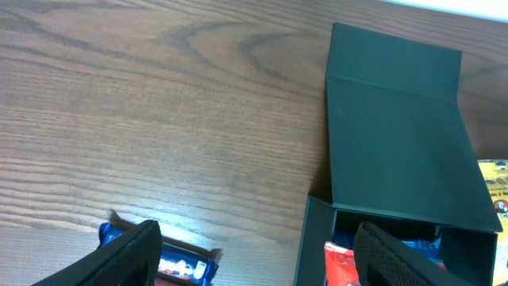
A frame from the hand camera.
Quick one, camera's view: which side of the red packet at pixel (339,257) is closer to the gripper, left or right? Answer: Left.
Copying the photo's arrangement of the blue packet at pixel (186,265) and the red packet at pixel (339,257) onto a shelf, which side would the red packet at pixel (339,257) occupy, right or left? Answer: Right.
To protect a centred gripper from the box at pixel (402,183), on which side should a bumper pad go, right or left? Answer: Right.
